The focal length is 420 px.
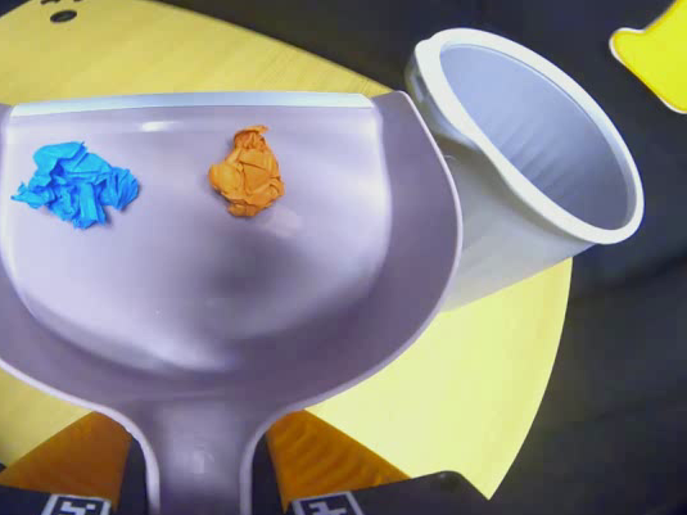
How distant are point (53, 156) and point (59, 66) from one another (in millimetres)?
525

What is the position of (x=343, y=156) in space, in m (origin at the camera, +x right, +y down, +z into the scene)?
(0.002, -0.056, 0.198)

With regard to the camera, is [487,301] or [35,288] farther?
[487,301]

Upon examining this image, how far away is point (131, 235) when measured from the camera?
160mm

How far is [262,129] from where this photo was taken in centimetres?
18.3

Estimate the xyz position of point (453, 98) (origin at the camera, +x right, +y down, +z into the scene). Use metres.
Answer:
(0.085, -0.119, 0.264)

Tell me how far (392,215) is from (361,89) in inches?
20.26

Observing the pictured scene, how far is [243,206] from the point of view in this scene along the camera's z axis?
17.7 cm

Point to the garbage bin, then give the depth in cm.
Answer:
(528, 167), 42.0 cm

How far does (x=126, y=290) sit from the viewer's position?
0.152 meters

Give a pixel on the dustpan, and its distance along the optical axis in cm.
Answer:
[194,257], 16.7 cm

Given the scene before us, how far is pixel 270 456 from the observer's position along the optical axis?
0.103 meters

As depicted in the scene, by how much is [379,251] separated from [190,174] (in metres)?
0.097

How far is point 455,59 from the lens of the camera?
34.3 centimetres

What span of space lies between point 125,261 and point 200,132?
0.078 metres

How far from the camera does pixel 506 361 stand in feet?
1.621

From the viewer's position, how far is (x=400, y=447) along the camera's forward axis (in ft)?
1.336

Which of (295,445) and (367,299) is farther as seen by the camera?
(367,299)
